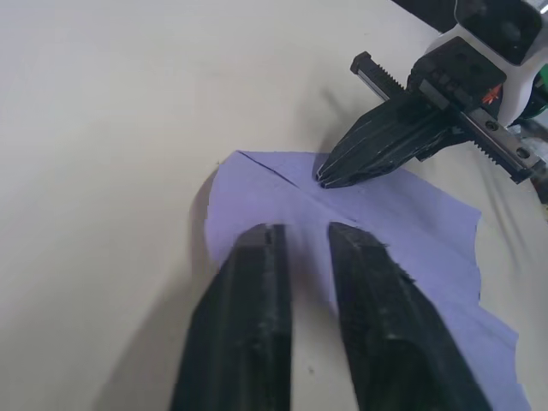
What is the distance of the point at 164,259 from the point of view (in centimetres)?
11.1

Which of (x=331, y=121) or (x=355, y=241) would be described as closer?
(x=355, y=241)

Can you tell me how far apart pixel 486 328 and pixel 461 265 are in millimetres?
37

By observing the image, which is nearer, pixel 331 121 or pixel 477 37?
pixel 477 37

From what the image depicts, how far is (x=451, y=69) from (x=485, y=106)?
0.03 metres

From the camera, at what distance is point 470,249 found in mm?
198

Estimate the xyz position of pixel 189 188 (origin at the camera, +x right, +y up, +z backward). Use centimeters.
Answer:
(-3.3, 0.7, -13.3)

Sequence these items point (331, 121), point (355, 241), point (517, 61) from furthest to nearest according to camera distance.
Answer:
point (331, 121)
point (517, 61)
point (355, 241)

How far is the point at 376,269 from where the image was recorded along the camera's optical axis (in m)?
0.07

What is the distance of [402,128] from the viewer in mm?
175

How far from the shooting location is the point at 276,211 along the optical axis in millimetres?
143

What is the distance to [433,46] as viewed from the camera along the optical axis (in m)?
0.18

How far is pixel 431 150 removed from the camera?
0.20m

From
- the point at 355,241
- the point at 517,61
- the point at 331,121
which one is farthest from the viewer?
the point at 331,121

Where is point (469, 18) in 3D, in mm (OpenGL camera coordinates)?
(93, 89, -158)

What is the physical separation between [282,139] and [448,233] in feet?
0.37

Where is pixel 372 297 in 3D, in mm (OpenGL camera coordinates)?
(18, -17, -64)

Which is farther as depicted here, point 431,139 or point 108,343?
point 431,139

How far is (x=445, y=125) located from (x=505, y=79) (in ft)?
0.11

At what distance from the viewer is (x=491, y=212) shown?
246mm

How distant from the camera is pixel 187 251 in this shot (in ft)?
0.38

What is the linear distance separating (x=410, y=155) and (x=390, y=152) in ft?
0.05

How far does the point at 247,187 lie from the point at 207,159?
0.073 ft
